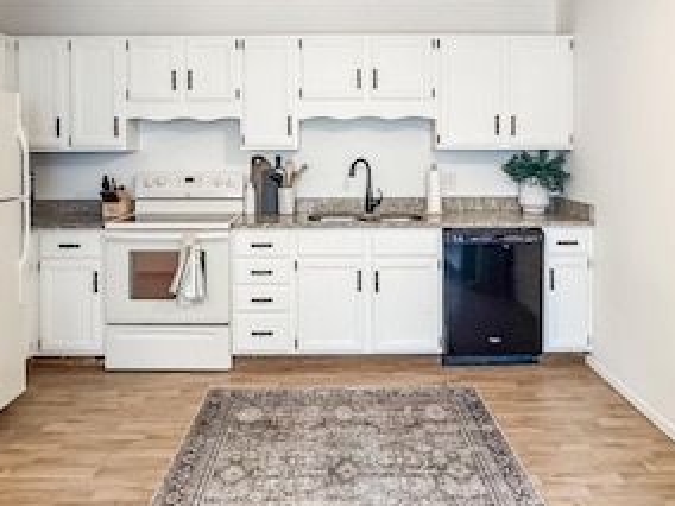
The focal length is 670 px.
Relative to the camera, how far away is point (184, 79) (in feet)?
14.5

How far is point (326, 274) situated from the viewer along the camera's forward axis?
4355mm

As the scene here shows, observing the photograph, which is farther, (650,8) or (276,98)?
(276,98)

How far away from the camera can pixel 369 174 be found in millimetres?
4766

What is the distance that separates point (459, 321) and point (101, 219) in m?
2.53

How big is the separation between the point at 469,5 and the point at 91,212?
312 cm

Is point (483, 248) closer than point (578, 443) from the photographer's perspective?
No

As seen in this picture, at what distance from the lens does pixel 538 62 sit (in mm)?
4410

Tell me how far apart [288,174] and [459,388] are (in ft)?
5.97

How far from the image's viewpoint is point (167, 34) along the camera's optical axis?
4.59 m

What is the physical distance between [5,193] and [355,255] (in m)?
2.06

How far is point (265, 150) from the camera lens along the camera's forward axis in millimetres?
4609

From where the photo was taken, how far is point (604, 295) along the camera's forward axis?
163 inches

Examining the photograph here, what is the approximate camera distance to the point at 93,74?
4.40 metres

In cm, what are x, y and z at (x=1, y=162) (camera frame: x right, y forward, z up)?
(-171, 337, 48)

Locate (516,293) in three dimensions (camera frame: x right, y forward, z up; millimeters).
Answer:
(1145, 4330, -227)

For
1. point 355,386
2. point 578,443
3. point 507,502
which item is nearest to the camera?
point 507,502

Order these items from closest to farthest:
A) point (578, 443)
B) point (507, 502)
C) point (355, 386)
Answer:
point (507, 502), point (578, 443), point (355, 386)

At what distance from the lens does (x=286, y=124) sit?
176 inches

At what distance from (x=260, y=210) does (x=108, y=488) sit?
7.20 feet

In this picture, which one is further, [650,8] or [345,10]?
[345,10]

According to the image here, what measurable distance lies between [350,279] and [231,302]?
77 cm

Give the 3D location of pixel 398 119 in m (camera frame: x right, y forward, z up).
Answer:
(0.44, 4.70, 0.98)
